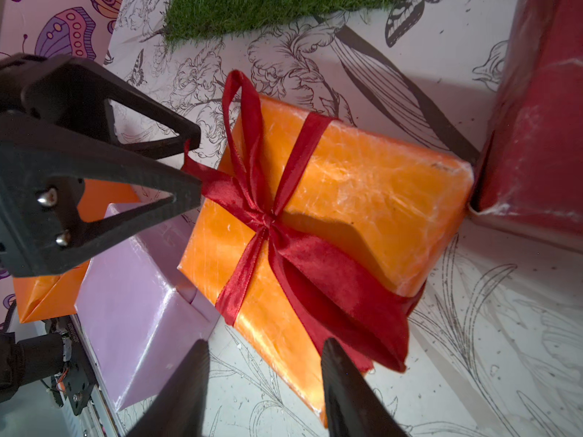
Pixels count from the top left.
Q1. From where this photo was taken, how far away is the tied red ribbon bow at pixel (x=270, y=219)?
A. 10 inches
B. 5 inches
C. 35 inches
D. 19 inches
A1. B.

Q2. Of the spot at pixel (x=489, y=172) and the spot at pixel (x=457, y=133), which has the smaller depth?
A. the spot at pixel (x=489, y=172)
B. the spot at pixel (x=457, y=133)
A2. A.

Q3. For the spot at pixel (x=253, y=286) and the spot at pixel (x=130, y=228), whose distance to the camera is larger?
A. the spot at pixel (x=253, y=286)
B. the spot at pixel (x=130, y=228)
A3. A.

